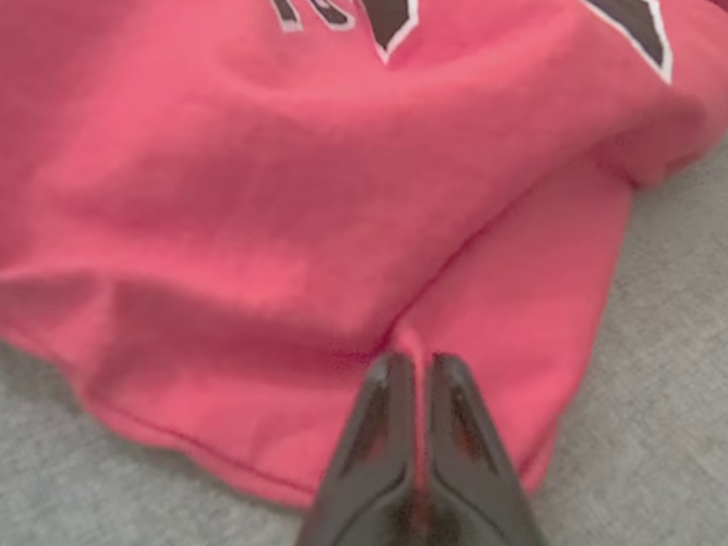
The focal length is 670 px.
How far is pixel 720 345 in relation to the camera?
15.5cm

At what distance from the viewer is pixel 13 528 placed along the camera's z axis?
8.4cm

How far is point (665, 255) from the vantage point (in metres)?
0.179

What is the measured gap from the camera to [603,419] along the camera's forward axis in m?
0.128

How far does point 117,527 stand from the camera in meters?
0.088

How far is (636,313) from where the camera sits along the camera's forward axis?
157mm

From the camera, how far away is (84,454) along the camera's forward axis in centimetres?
9.4

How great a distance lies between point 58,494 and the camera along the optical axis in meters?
0.089

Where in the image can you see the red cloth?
[196, 209]
